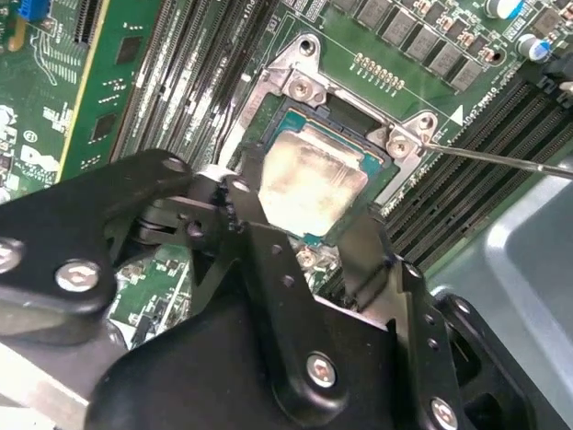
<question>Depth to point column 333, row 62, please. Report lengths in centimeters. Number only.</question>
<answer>13.2</answer>
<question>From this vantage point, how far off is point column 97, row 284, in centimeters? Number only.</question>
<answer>6.0</answer>
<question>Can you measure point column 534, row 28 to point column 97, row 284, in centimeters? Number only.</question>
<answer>15.4</answer>
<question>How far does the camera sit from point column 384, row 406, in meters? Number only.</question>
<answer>0.070</answer>
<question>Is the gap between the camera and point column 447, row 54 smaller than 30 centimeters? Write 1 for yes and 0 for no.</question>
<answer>1</answer>
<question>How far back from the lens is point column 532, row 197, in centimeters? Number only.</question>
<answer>16.4</answer>
